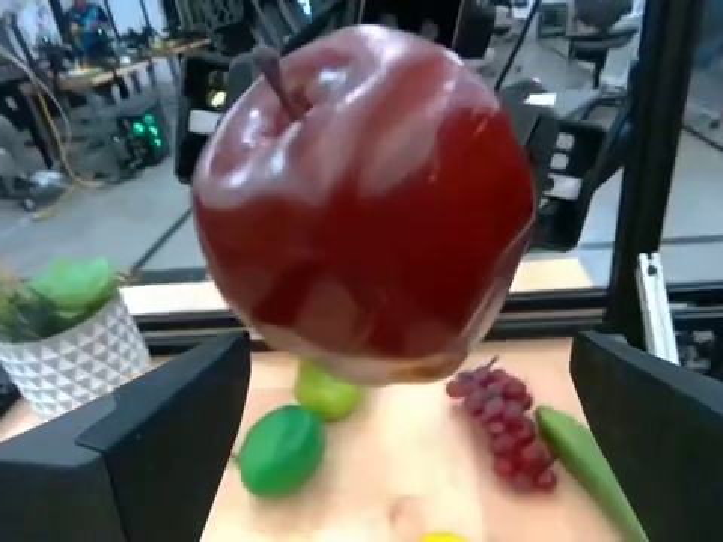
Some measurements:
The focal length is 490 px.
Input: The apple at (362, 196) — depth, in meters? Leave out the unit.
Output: 0.088
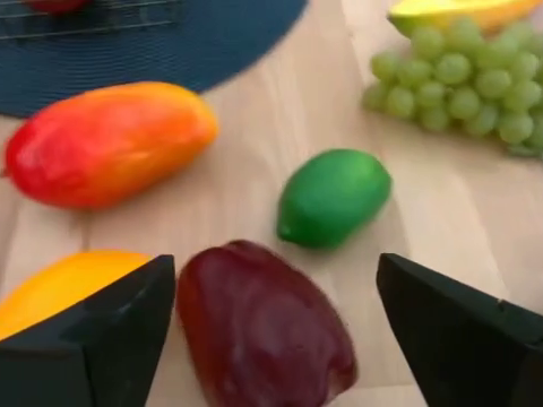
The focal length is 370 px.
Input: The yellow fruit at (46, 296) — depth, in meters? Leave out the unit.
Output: 0.144
